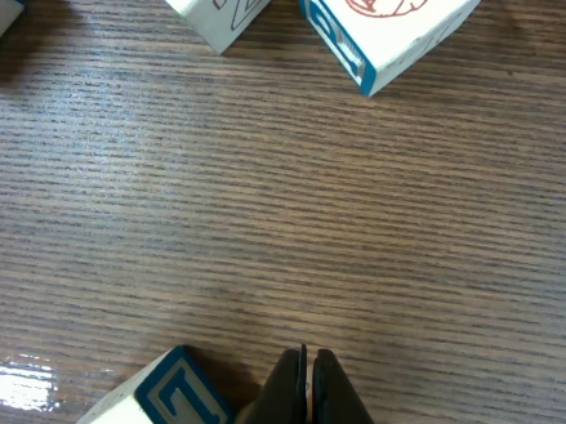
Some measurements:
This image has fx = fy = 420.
Checking: how far is the surface at (x=338, y=143) from my camera right now? A rough figure will do. -> The camera is 115 mm from the surface at (x=338, y=143).
How far does the surface at (x=449, y=384) sit from the surface at (x=263, y=280)? A rough figure will do. -> My estimate is 62 mm.
Camera distance of the surface at (x=263, y=280)? A rough figure will do. -> Depth: 121 mm.
How far is the surface at (x=334, y=106) from me, looking through this camera? A rough figure will do. -> 114 mm.
I need to know: is the surface at (x=317, y=112) over 70 mm from the camera? Answer yes or no. -> Yes
